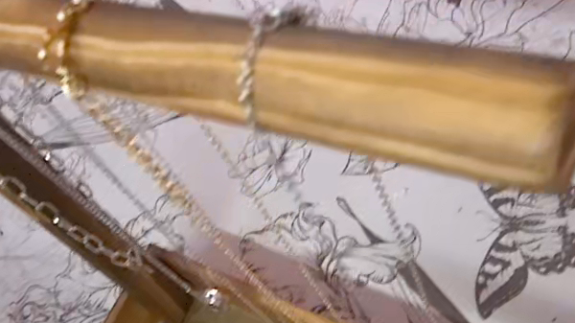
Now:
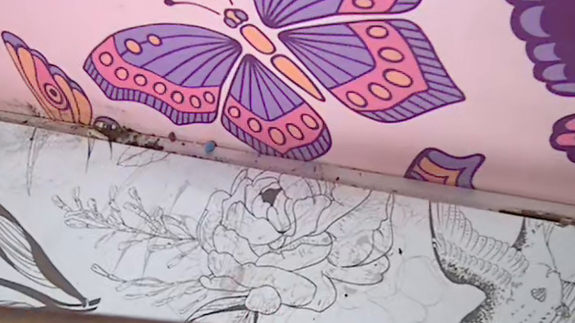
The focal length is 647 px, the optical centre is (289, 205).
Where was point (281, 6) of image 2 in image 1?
out of view
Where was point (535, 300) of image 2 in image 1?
out of view
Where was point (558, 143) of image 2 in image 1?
out of view
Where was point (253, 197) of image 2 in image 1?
out of view
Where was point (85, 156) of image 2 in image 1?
out of view
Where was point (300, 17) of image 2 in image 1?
out of view
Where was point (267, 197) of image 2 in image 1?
out of view
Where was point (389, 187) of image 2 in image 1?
out of view
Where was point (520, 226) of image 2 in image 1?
out of view
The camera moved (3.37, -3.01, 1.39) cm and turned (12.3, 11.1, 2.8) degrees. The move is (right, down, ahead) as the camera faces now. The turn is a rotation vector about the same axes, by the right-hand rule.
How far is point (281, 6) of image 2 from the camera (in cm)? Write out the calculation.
In image 1: out of view, so can't triangulate
Estimated depth: about 40.1 cm
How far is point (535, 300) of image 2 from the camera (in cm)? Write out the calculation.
In image 1: out of view, so can't triangulate
Estimated depth: about 35.5 cm
